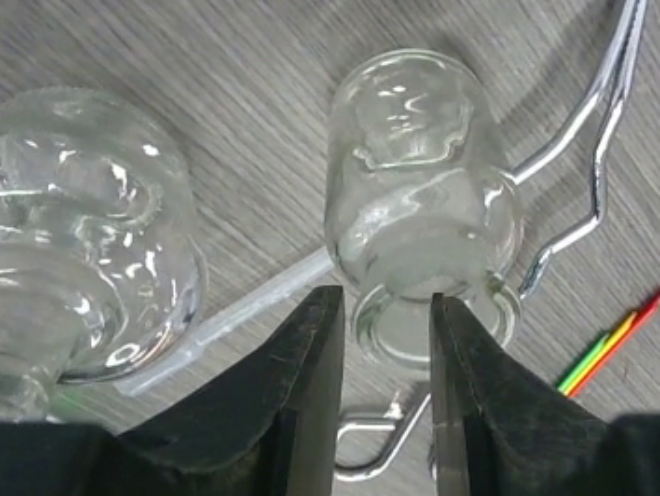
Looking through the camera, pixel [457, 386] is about 9.5 centimeters away.
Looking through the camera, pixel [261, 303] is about 25.1 centimeters away.
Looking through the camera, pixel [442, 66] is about 18.4 centimeters away.
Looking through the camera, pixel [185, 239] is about 19.0 centimeters away.
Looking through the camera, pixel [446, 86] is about 17.8 centimeters away.
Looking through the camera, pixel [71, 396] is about 29.1 centimeters away.
